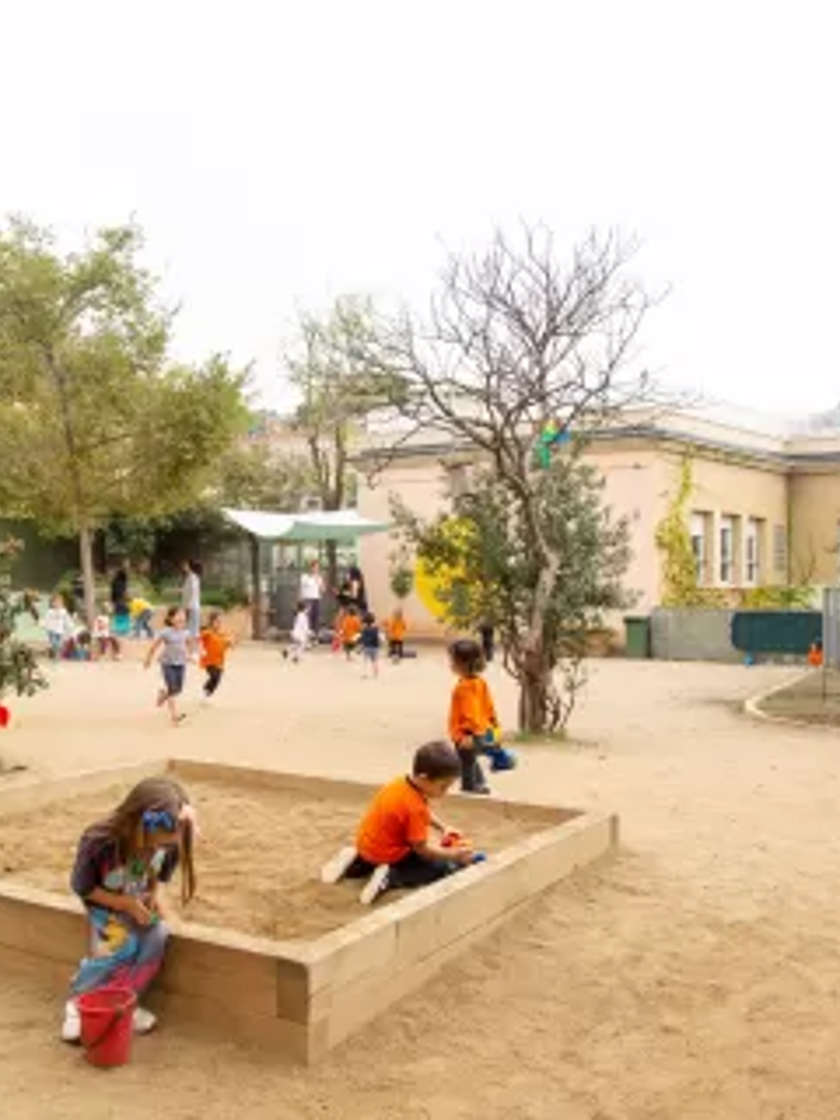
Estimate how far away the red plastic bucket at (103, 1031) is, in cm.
416.0
